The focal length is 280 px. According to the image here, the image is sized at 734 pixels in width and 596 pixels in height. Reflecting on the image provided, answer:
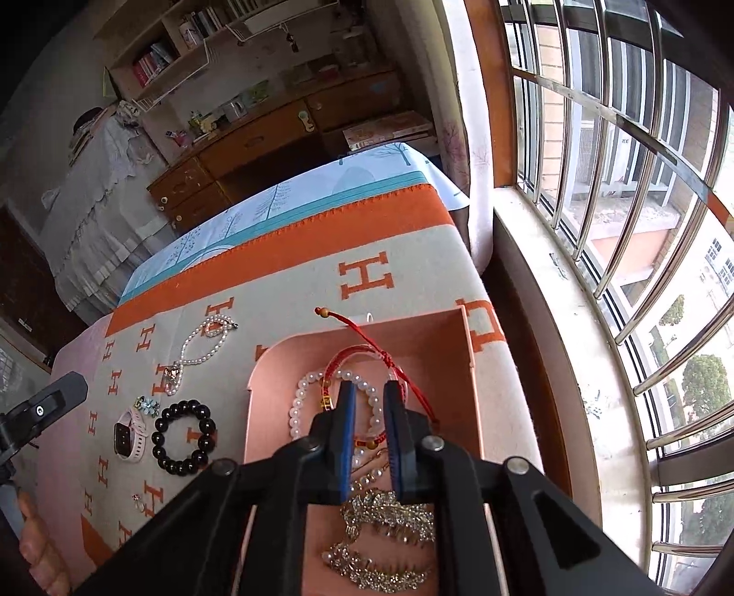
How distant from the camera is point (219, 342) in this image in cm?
25.5

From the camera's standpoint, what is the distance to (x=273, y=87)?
3.375 feet

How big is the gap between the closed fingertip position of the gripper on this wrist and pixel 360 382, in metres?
0.056

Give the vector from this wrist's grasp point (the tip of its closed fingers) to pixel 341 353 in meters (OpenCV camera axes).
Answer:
(-0.018, -0.013, 0.045)

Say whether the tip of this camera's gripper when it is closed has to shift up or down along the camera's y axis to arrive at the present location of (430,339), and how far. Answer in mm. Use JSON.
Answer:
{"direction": "up", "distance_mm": 23}

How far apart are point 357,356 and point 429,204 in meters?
0.178

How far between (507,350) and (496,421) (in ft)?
0.163

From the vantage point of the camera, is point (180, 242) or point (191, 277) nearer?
point (191, 277)

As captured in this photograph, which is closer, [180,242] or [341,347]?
[341,347]

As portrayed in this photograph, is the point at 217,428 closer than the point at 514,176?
Yes

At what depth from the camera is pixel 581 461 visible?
1.296 feet

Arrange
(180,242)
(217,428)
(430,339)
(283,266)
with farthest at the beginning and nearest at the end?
(180,242) → (283,266) → (217,428) → (430,339)

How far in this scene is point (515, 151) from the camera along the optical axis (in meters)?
0.652

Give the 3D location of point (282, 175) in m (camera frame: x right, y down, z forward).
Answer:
(-0.379, -0.623, 1.091)

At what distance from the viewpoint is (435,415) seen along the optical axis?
0.529 ft

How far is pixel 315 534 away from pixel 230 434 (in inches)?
4.32

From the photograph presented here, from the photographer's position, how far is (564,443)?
20.20 inches

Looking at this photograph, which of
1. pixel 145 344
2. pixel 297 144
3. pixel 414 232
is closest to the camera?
pixel 414 232

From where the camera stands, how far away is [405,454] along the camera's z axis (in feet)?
0.244

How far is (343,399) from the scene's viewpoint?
0.102 metres

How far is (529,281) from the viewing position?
624 mm

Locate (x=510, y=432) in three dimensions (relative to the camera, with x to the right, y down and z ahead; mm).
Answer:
(86, 70, 142)

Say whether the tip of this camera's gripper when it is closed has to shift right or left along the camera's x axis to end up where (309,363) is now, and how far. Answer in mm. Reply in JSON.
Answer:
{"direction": "left", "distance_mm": 41}

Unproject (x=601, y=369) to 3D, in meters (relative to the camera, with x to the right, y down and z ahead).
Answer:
(0.472, 0.108, 0.415)

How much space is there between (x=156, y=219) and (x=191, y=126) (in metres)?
0.559

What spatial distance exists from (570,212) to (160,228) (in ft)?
5.415

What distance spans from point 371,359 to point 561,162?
630 millimetres
